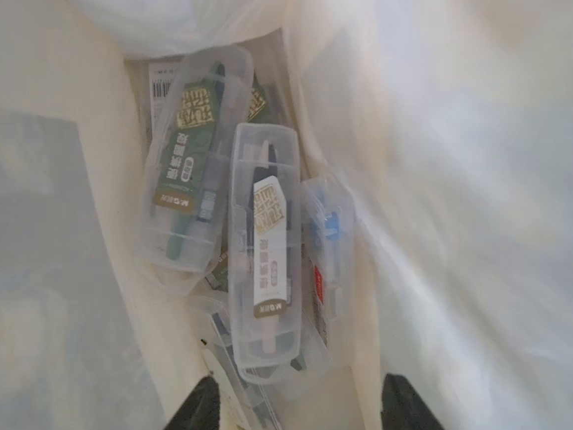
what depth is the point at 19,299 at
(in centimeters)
~12.8 centimeters
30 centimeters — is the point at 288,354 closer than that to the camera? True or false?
True
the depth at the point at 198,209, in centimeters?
~19.6 centimeters
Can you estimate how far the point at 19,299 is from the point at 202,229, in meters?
~0.087 meters
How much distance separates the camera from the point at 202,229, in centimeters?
~19.6 centimeters
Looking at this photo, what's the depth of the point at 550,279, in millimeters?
~82 millimeters
